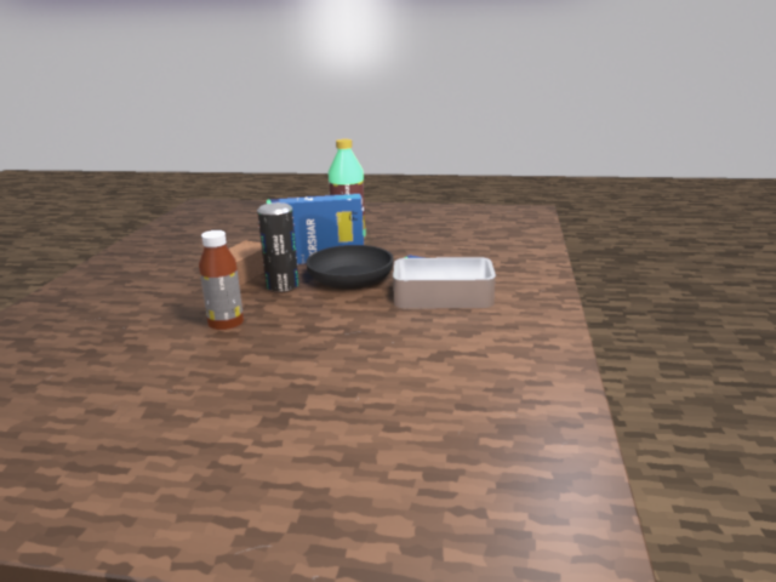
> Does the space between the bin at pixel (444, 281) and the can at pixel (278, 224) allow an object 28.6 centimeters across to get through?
Nope.
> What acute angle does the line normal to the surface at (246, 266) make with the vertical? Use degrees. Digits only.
89
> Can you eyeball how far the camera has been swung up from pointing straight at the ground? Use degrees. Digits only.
67
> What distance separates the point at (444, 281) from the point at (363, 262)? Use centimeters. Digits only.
22.3
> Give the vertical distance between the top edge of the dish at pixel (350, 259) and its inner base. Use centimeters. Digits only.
3.1
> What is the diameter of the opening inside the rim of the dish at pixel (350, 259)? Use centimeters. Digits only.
13.4
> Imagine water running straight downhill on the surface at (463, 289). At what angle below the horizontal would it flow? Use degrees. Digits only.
90
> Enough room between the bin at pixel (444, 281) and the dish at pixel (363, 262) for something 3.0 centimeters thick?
Nope.
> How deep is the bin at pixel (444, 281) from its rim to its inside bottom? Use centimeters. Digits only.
3.9
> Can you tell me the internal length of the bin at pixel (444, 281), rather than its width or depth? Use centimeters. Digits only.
13.8
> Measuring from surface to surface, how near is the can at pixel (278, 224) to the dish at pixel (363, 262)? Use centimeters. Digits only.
1.6
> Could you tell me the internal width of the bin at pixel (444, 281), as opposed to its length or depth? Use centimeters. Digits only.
8.0
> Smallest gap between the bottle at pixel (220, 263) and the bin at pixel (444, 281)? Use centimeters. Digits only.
22.1
